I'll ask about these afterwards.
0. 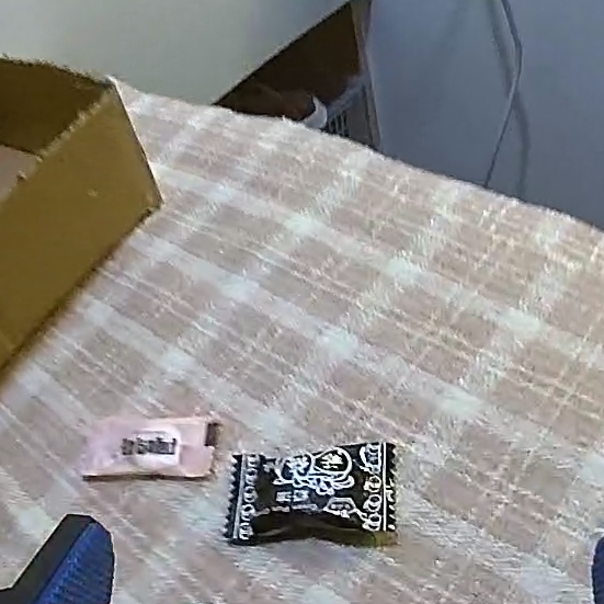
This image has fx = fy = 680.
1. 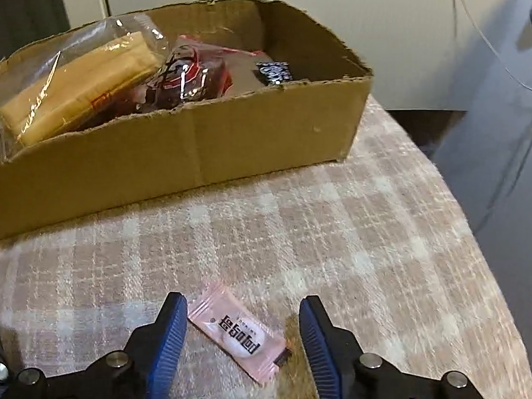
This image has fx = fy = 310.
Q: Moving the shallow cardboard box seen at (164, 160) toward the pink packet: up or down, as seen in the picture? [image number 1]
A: Down
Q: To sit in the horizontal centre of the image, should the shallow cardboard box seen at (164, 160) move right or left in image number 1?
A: Right
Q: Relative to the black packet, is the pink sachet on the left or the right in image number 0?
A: Left
